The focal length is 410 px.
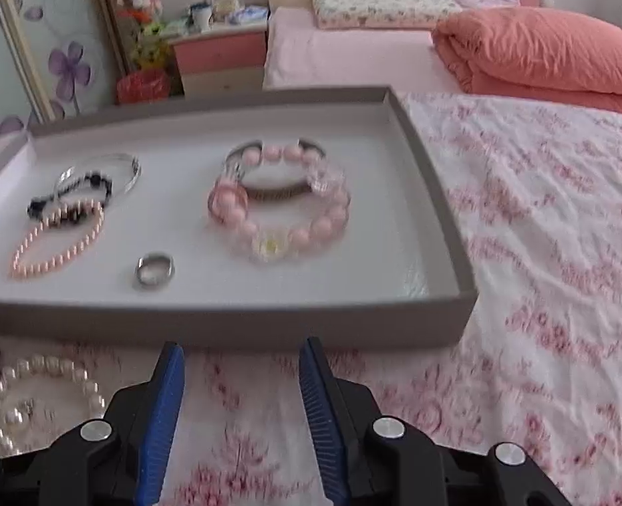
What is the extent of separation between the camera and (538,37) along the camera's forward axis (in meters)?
0.873

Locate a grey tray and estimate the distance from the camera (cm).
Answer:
(190, 311), 15.1 cm

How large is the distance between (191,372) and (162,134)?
21.9cm

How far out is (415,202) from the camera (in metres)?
0.236

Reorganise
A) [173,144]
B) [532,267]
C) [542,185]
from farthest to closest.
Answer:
1. [173,144]
2. [542,185]
3. [532,267]

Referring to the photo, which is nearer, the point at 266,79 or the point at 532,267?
the point at 532,267

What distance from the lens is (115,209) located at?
25.2cm

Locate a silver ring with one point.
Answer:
[155, 271]

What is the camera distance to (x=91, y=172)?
0.287 meters

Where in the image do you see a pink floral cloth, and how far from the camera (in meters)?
[578,281], 0.194 meters

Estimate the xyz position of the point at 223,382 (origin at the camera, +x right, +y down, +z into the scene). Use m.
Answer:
(-0.036, 0.055, 0.165)

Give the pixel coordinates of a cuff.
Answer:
(280, 204)

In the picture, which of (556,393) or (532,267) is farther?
(532,267)

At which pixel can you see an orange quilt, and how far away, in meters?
(551,54), 0.860 meters

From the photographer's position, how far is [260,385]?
6.47 inches

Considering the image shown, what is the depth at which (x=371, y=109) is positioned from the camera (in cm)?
30.3

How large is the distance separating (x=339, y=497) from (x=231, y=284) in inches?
5.78

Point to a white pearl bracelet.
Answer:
(43, 392)

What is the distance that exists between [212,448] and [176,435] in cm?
1.6

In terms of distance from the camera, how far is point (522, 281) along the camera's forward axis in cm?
19.8

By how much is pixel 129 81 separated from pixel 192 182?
188.0cm

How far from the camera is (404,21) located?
1.480 meters

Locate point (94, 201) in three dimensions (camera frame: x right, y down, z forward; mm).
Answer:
(-143, -35, 246)
